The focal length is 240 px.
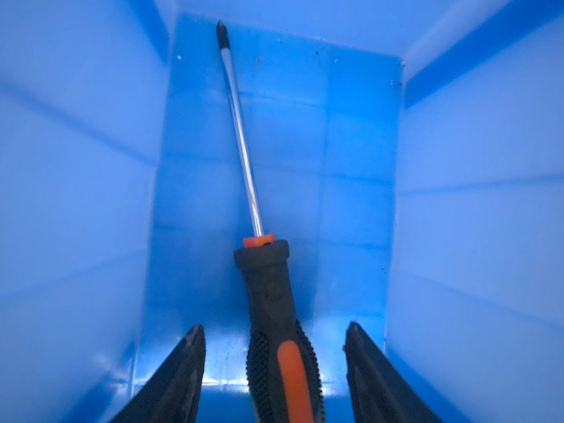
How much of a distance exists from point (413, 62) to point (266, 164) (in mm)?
90

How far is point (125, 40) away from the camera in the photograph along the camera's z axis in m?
0.077

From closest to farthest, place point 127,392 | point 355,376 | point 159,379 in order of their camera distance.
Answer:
1. point 159,379
2. point 355,376
3. point 127,392

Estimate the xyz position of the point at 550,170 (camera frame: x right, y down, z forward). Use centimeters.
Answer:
(7.8, -1.1, 7.0)

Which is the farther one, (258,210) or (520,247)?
(258,210)

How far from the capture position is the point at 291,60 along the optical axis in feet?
0.395

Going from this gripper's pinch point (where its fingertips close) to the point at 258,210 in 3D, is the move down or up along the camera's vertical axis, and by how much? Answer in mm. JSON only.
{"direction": "up", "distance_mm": 49}

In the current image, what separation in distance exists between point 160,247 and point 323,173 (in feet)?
0.287

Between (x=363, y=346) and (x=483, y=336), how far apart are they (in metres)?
0.048

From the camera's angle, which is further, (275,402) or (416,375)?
(416,375)

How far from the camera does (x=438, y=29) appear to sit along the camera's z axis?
10.4 centimetres

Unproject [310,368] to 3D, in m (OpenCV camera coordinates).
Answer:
(0.011, 0.059, 0.097)

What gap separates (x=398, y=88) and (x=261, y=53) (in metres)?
0.076

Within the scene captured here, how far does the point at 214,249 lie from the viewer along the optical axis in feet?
0.384

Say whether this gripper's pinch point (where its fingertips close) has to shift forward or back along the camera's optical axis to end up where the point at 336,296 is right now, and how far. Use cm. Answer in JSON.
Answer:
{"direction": "forward", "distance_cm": 3.2}

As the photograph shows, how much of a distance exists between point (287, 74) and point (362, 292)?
0.376 feet

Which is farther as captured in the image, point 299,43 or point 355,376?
point 299,43

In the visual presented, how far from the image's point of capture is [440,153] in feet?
0.342

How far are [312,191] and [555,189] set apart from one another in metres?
0.083

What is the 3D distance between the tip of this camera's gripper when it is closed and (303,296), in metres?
0.033

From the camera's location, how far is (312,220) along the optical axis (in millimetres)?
123

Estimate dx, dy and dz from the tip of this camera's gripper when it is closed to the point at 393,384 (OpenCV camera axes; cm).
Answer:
(3.3, -0.4, -2.8)

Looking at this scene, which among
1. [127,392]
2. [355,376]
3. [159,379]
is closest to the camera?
[159,379]

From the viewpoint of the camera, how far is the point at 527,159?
0.075 metres

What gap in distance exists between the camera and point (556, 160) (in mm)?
69

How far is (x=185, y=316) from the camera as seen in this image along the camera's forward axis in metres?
0.117

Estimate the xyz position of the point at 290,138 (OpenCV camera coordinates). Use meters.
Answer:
(0.004, -0.035, 0.120)
